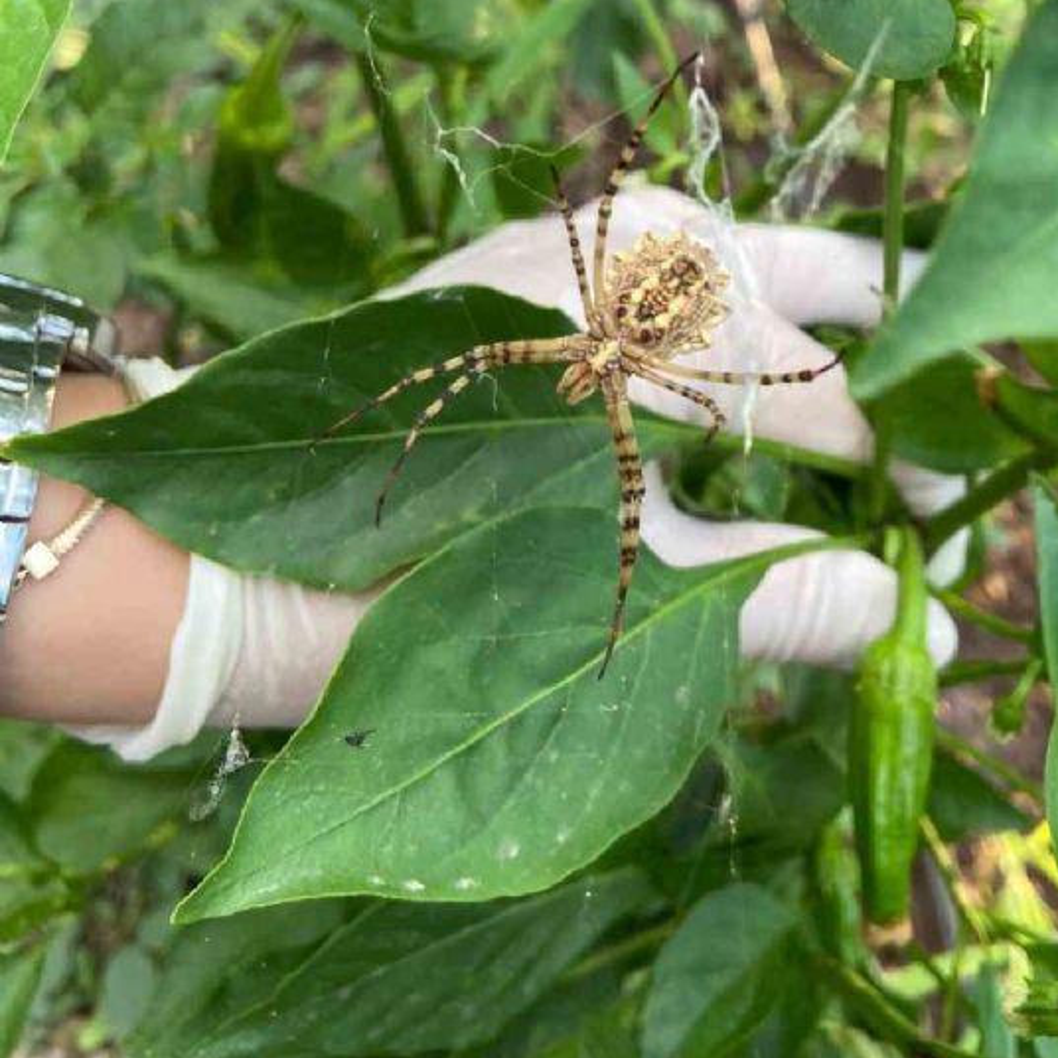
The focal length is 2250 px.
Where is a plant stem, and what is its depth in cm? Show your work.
Pixel: (893, 265)
Edges: (877, 518), (901, 83)
Size in the image = sqrt((901 - 877)**2 + (518 - 83)**2) = 436 px
Real size ~ 6.5 cm
Depth = focal length * real size / size in the image = 2250 * 6.5 / 436 = 33.5 cm
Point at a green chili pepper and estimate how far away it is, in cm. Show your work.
Pixel: (893, 739)
Edges: (881, 920), (908, 529)
Size in the image = sqrt((908 - 881)**2 + (920 - 529)**2) = 392 px
Real size ~ 6.2 cm
Depth = focal length * real size / size in the image = 2250 * 6.2 / 392 = 35.6 cm
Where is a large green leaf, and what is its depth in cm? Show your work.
Pixel: (492, 727)
Edges: (184, 916), (770, 561)
Size in the image = sqrt((770 - 184)**2 + (916 - 561)**2) = 685 px
Real size ~ 9.3 cm
Depth = focal length * real size / size in the image = 2250 * 9.3 / 685 = 30.5 cm
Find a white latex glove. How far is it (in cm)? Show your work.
Pixel: (762, 330)
Edges: (87, 733), (922, 259)
Size in the image = sqrt((922 - 87)**2 + (733 - 259)**2) = 960 px
Real size ~ 18.4 cm
Depth = focal length * real size / size in the image = 2250 * 18.4 / 960 = 43.1 cm
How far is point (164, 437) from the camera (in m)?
0.32
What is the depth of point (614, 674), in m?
0.32
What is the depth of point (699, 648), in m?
0.34
